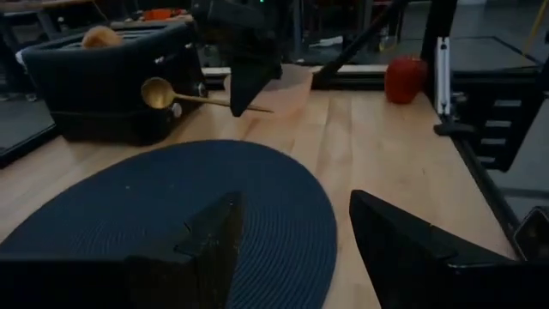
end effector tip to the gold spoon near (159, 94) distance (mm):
435
